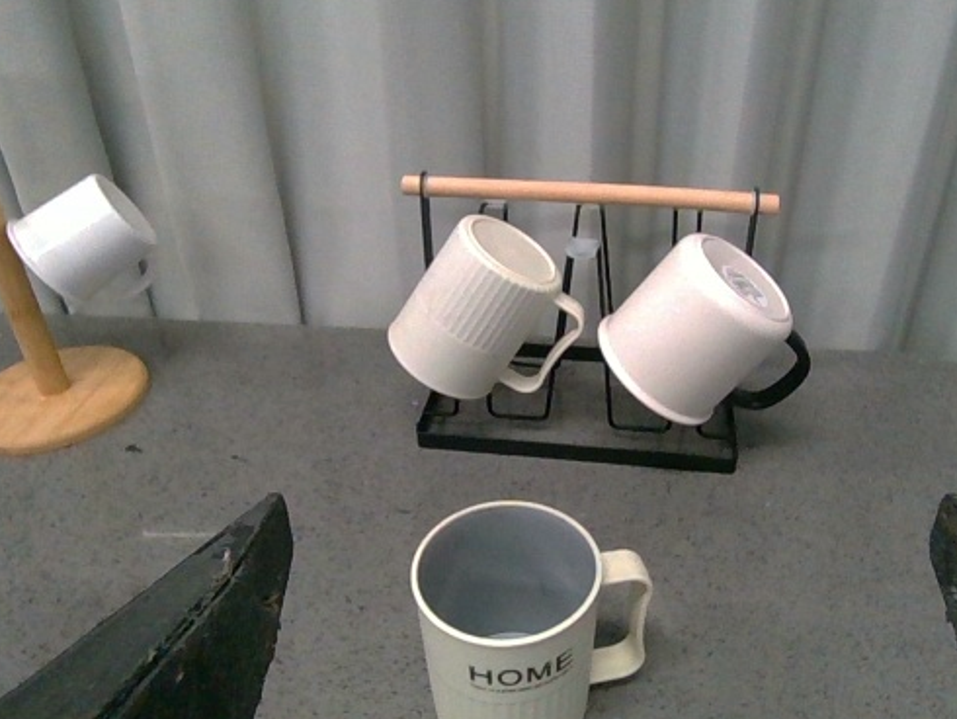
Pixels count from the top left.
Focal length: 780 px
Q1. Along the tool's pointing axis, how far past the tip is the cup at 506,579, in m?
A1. 0.207m

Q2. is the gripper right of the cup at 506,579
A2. yep

